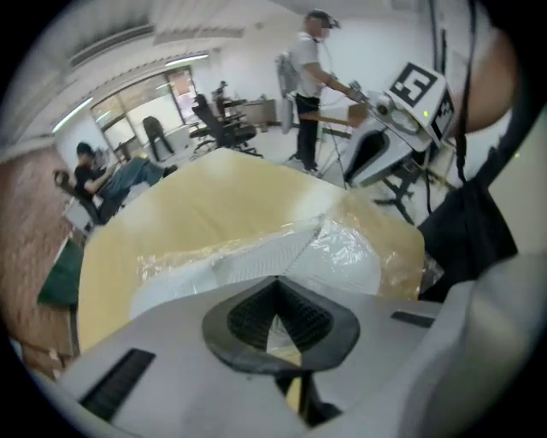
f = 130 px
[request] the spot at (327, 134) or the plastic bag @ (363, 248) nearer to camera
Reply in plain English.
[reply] I'd say the plastic bag @ (363, 248).
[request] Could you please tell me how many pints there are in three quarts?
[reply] There are six pints in three quarts.
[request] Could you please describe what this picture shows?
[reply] A fisheye view from a gripper shows a light-coloured table with clear plastic wrapping on it, in a bright room with several people and office chairs.
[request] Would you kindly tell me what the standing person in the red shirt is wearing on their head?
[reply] A dark cap, but the shirt is white or light grey.
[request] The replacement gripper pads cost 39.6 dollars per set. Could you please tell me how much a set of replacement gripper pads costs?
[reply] A set of replacement gripper pads costs 39.6 dollars.
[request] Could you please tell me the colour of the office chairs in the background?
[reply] Black
